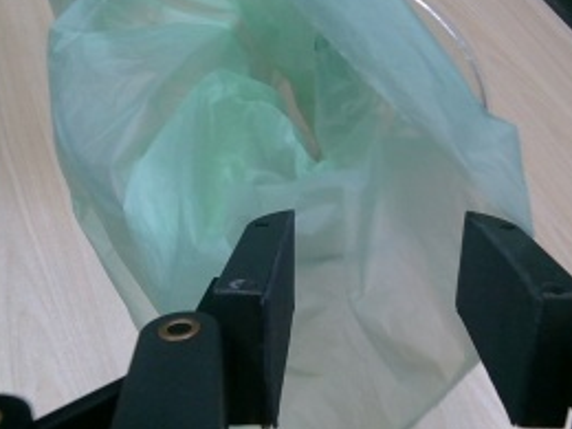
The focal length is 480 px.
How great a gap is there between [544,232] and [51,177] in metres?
0.356

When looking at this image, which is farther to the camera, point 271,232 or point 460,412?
point 460,412

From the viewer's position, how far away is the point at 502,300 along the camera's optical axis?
7.9cm

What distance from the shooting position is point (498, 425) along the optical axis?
0.278 metres

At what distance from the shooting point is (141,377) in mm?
60

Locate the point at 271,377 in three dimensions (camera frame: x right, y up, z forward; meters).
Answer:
(-0.002, -0.026, 0.077)

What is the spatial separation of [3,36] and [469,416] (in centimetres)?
43.9

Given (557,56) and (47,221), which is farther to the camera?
(557,56)

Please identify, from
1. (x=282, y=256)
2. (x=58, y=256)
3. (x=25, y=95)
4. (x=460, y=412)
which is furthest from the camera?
(x=25, y=95)

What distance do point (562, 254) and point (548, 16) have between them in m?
0.283

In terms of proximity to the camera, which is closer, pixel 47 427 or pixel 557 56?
pixel 47 427

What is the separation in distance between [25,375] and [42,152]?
5.94 inches

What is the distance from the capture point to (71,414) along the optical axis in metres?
0.064

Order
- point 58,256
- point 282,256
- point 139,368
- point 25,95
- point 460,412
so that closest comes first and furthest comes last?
point 139,368 < point 282,256 < point 460,412 < point 58,256 < point 25,95

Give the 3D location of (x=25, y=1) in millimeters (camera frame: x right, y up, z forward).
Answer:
(-215, 178, 416)

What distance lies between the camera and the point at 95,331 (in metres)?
0.291

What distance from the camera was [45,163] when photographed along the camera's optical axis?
34.2cm

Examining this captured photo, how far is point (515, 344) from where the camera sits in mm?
74

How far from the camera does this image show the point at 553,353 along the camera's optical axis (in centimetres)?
6.8

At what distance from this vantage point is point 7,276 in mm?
303

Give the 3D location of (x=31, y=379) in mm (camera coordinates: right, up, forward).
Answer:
(-139, -91, 276)

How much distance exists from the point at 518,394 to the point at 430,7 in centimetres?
46.7
